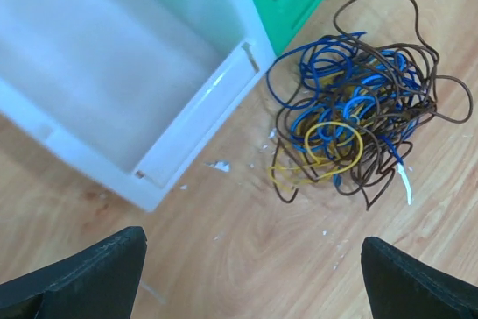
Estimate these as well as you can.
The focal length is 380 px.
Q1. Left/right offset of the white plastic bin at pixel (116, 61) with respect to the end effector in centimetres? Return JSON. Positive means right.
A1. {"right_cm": -8.8}

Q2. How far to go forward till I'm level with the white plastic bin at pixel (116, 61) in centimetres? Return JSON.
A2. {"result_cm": 13.3}

